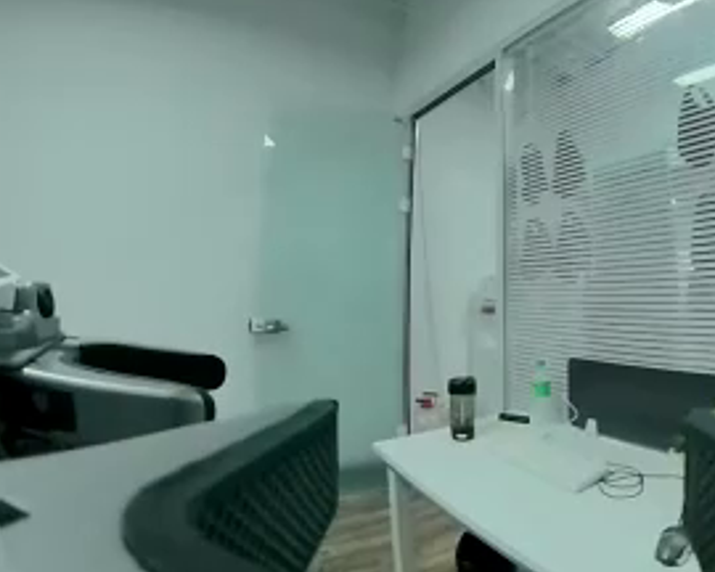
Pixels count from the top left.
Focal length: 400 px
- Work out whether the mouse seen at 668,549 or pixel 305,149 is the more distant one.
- Pixel 305,149
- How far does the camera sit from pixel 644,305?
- About 3.2 feet
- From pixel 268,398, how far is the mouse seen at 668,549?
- About 6.8 feet
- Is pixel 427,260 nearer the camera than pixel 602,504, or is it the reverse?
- Pixel 602,504
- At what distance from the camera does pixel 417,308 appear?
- About 7.6 feet
